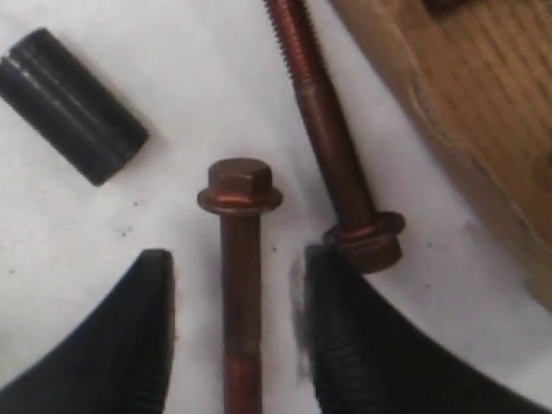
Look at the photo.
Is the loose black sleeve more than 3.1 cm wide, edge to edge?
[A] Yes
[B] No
B
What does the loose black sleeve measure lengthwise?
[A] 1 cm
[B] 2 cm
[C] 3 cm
C
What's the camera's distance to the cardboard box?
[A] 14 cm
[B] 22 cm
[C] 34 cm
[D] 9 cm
A
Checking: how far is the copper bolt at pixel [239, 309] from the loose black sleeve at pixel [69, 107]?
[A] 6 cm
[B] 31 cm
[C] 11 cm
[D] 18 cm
A
